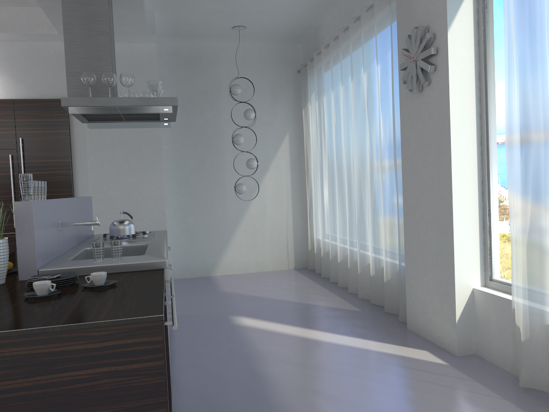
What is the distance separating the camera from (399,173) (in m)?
4.34

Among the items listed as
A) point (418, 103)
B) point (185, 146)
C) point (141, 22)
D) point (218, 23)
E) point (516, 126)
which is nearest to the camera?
point (516, 126)

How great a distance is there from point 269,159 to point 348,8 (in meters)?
2.58

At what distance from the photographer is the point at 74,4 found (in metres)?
4.03

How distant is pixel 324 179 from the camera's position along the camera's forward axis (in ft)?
21.3

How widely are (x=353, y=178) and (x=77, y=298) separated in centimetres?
387

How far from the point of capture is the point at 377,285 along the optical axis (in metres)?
4.97

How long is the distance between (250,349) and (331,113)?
3.38 m

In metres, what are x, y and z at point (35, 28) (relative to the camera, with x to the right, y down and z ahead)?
(-2.76, -2.05, 5.49)

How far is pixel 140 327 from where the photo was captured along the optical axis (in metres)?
1.79

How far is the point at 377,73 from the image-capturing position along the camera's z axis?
4672 millimetres

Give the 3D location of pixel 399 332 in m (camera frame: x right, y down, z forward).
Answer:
(1.08, 1.10, 4.13)

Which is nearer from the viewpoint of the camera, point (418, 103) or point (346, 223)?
point (418, 103)

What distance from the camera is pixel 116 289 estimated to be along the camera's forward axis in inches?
90.9

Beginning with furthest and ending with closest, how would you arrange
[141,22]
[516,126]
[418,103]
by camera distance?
1. [141,22]
2. [418,103]
3. [516,126]

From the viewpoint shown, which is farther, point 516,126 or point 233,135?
point 233,135

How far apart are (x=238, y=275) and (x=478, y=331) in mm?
4183

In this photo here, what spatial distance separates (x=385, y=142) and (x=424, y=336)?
1824 millimetres

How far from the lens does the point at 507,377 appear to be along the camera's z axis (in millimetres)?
3117

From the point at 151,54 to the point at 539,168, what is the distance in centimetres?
485

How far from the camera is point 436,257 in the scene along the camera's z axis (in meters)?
3.72

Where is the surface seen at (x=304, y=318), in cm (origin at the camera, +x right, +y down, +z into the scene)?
(30, 111, 468)
